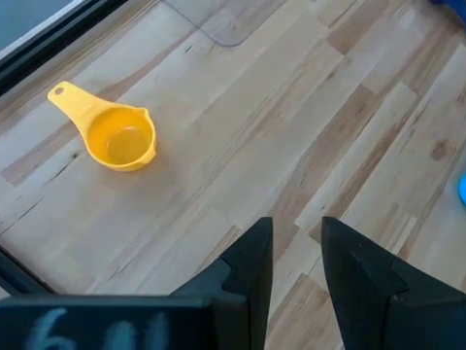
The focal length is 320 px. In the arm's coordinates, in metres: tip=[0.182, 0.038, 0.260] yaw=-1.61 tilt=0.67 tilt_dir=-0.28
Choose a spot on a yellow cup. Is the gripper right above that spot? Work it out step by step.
Yellow cup: at (113, 124)
Where the gripper would land: (237, 263)
Offset right in the picture ≈ -0.152 m
Offset up in the picture ≈ 0.152 m
Picture right, in the arm's axes = (cos(yaw), sin(yaw)) = (cos(-1.61), sin(-1.61)) = (-0.039, -0.999)
Picture up, in the arm's axes = (-sin(yaw), cos(yaw)) = (0.999, -0.039)
Move = offset right × picture right + offset up × picture up = -0.152 × (-0.039, -0.999) + 0.152 × (0.999, -0.039) = (0.158, 0.146) m
Goal = tip + move = (0.182, 0.038) + (0.158, 0.146) = (0.340, 0.184) m
Length of the move = √(0.158² + 0.146²) = 0.215 m
Lined up (within 0.02 m)? 0.215 ≥ 0.02, so no
